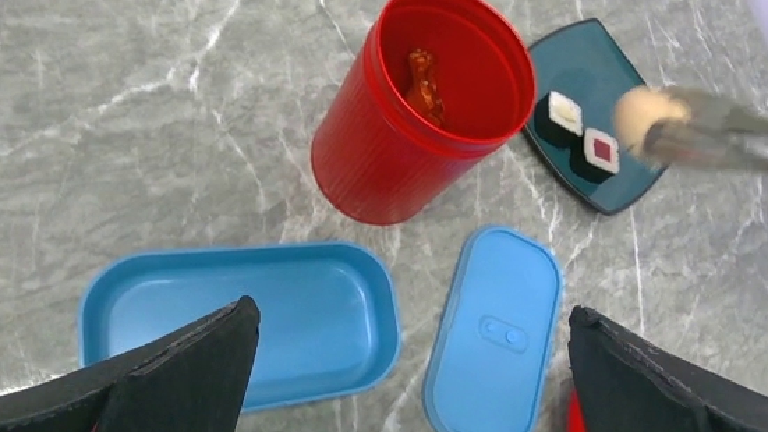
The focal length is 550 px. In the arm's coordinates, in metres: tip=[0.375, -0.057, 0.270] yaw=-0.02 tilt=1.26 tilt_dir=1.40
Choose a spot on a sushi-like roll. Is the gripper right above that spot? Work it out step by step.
Sushi-like roll: at (597, 158)
Going straight down, the gripper lands at: (268, 392)
Error right in the picture ≈ 0.270 m
Error up in the picture ≈ 0.225 m
Picture right, in the arm's axes = (cos(yaw), sin(yaw)) = (cos(-0.02), sin(-0.02)) = (1.000, -0.020)
Picture up, in the arm's axes = (-sin(yaw), cos(yaw)) = (0.020, 1.000)
Move = error right × picture right + error up × picture up = 0.270 × (1.000, -0.020) + 0.225 × (0.020, 1.000) = (0.275, 0.220) m
Target = tip + move = (0.375, -0.057) + (0.275, 0.220) = (0.650, 0.163) m
Length of the move = √(0.275² + 0.220²) = 0.352 m
Lined up (within 0.02 m)? 0.352 ≥ 0.02, so no
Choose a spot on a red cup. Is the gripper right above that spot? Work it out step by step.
Red cup: at (381, 160)
Going straight down, the gripper lands at: (268, 392)
Error right in the picture ≈ 0.040 m
Error up in the picture ≈ 0.137 m
Picture right, in the arm's axes = (cos(yaw), sin(yaw)) = (cos(-0.02), sin(-0.02)) = (1.000, -0.020)
Picture up, in the arm's axes = (-sin(yaw), cos(yaw)) = (0.020, 1.000)
Move = error right × picture right + error up × picture up = 0.040 × (1.000, -0.020) + 0.137 × (0.020, 1.000) = (0.043, 0.136) m
Target = tip + move = (0.375, -0.057) + (0.043, 0.136) = (0.418, 0.079) m
Length of the move = √(0.043² + 0.136²) = 0.143 m
Lined up (within 0.02 m)? 0.143 ≥ 0.02, so no
